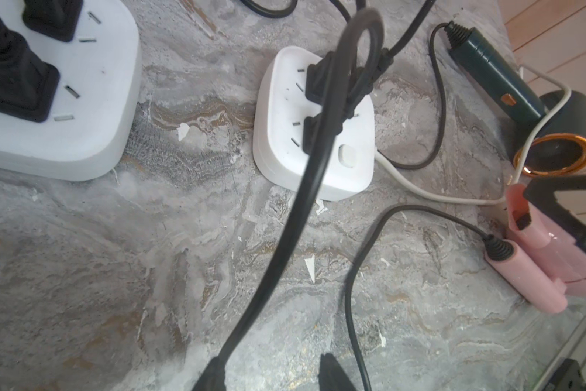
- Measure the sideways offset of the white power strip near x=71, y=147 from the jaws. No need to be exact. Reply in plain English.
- It comes to 9 centimeters to the left.
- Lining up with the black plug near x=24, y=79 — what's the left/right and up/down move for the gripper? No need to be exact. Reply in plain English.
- 10 centimeters to the left and 9 centimeters up to line up with the black plug near x=24, y=79.
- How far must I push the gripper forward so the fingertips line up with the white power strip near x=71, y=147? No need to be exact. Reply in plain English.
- Still 5 centimeters.
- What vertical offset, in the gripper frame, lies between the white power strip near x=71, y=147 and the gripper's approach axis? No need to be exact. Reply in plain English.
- Target offset 7 centimeters up.
